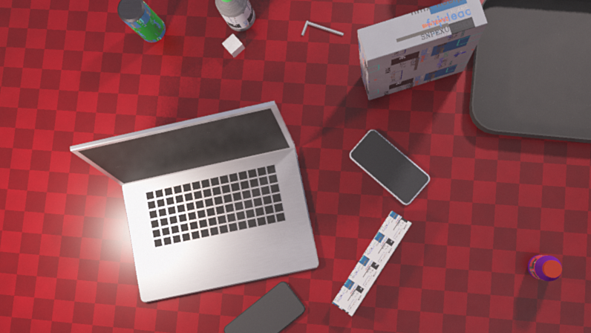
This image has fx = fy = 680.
- distance camera the tray located at (552, 66)
[feet]
- ~4.2 feet.
- distance camera the laptop located at (210, 201)
[feet]
- ~4.4 feet.
- distance camera point (497, 82)
[feet]
- ~4.3 feet.
- distance camera the hex key located at (319, 27)
[feet]
- ~4.4 feet.
- distance camera point (196, 280)
[feet]
- ~4.3 feet.
- distance camera the can located at (141, 18)
[feet]
- ~4.2 feet.
